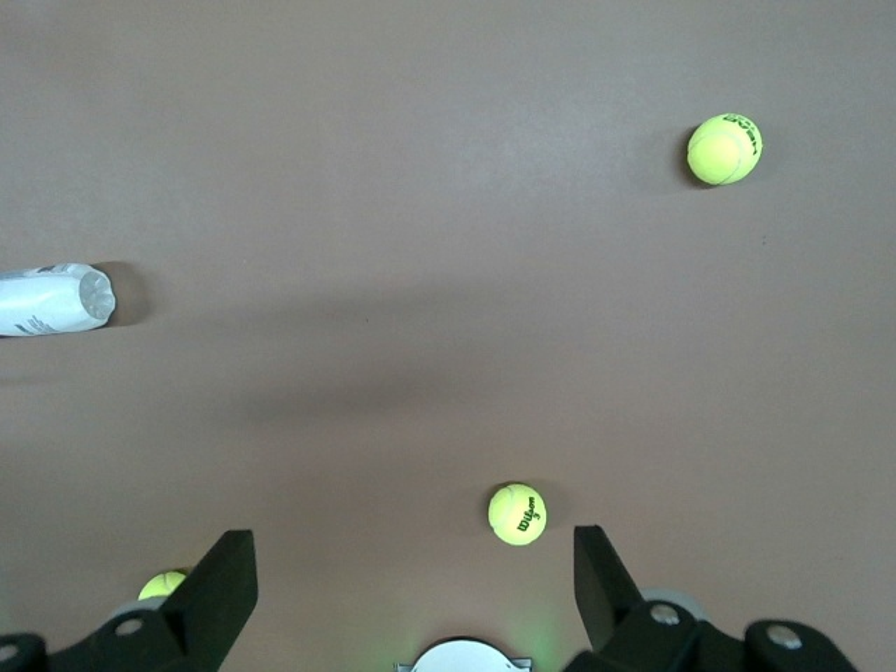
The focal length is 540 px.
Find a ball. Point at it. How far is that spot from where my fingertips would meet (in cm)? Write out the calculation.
Where the fingertips would meet: pixel (415, 535), depth ≈ 16.4 cm
Ball: pixel (725, 143), depth ≈ 51.2 cm
Forward = object depth - fingertip depth = 51.2 - 16.4 = 34.8 cm
Right of the fingertips ≈ 27.3 cm
Down from the fingertips ≈ -24.5 cm
Straight-line distance = √(forward² + right² + down²) = √(34.8² + 27.3² + (-24.5)²) = 50.6 cm
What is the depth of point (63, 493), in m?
0.694
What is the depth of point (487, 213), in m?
0.592
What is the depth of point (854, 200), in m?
0.574
